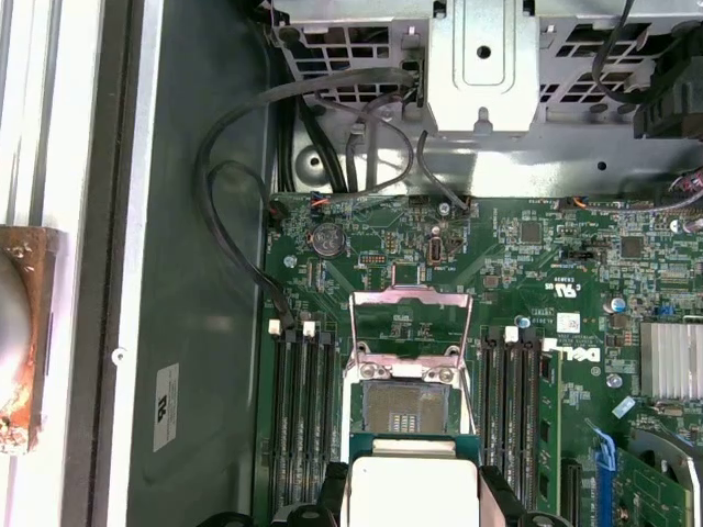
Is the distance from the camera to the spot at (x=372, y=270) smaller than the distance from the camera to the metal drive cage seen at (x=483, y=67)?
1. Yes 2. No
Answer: 2
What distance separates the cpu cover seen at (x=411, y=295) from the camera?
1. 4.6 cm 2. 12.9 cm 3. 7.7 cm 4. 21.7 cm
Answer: 4
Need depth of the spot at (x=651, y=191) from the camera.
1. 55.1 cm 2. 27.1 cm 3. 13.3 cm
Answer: 2
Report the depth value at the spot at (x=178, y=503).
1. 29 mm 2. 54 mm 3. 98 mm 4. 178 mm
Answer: 4
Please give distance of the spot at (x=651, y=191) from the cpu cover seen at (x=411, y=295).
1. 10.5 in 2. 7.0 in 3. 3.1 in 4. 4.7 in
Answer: 2
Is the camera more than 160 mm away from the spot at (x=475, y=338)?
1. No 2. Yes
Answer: 2
